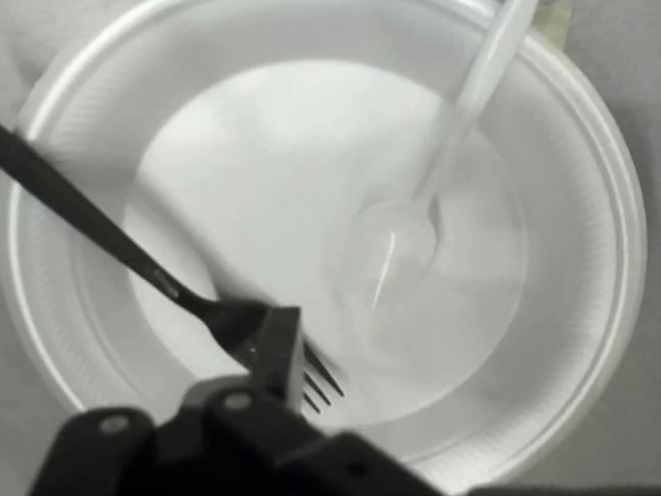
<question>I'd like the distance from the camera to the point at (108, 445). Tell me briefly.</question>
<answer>Estimated at 10.5 cm.</answer>
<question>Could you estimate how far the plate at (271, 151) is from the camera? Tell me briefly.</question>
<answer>25.2 cm from the camera.</answer>
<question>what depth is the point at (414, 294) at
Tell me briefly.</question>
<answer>27.3 cm, roughly.</answer>
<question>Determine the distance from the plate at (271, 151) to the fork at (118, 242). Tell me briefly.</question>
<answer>Close to 6.2 cm.</answer>
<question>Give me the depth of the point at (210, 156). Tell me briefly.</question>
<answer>I'd say 25.5 cm.</answer>
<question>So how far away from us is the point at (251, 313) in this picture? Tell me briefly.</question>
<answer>27.9 cm from the camera.</answer>
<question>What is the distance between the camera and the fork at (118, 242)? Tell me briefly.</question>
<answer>It's roughly 24.6 cm from the lens.</answer>
